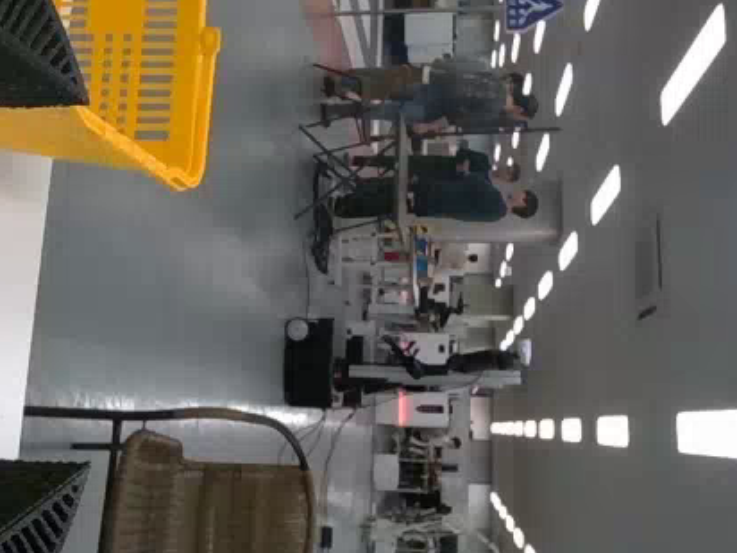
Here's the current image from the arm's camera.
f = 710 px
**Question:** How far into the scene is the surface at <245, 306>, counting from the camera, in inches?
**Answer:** 147.8 in

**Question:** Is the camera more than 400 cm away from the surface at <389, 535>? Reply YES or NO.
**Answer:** YES

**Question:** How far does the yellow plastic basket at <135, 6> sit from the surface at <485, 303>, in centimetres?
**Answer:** 824.8 cm

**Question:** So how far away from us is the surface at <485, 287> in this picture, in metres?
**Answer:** 8.664 m

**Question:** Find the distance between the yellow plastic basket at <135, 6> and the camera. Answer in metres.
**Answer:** 0.584 m

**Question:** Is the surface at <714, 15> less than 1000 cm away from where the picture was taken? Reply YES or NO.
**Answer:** YES

